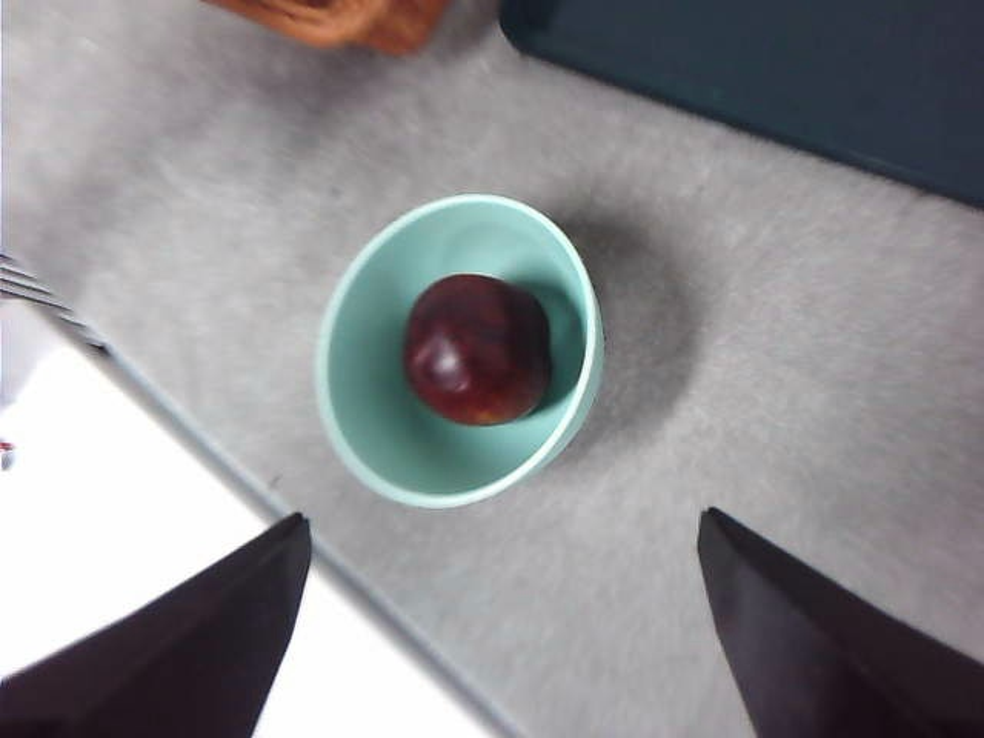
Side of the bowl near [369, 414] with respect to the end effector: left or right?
left

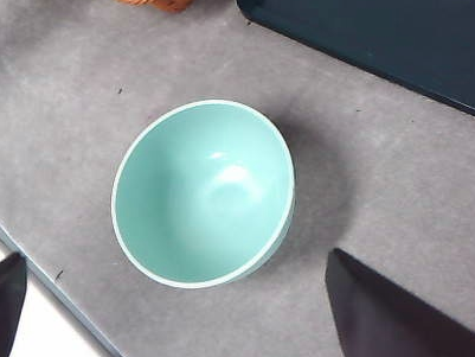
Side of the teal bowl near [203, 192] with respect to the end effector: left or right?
right

